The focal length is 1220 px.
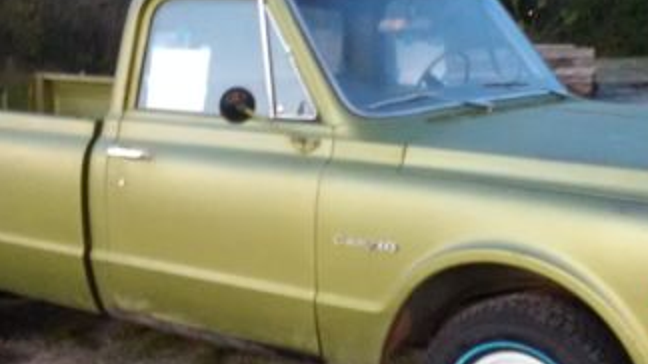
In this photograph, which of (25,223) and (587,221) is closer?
(587,221)

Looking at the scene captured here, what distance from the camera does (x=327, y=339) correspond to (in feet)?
14.6

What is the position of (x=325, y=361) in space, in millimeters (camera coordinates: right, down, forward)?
(4, 667, 4521)

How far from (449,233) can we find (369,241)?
33cm

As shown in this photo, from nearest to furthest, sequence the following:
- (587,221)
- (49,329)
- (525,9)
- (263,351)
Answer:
(587,221) < (263,351) < (49,329) < (525,9)

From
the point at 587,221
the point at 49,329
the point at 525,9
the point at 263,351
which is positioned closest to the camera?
the point at 587,221

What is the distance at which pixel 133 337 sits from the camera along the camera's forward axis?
20.5 feet

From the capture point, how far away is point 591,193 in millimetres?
3836

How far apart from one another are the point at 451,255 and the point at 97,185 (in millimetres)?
1713

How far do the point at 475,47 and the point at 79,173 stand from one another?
174 cm

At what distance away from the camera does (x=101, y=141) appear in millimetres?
5068

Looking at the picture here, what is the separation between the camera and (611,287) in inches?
144

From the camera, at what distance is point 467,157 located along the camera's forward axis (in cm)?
417

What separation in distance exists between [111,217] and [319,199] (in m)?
1.08

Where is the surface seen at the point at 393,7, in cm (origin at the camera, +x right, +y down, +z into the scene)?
(28, -71, 495)

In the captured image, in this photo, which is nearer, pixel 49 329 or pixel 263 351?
pixel 263 351

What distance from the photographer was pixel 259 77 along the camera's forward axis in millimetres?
4720

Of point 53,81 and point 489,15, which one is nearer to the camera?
point 489,15

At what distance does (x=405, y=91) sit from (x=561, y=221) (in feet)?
3.70

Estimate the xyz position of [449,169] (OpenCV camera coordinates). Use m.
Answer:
(0.43, -0.04, 4.17)

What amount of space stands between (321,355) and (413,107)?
39.3 inches

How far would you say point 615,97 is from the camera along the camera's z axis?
20.0 metres

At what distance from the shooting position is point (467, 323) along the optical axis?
13.3ft
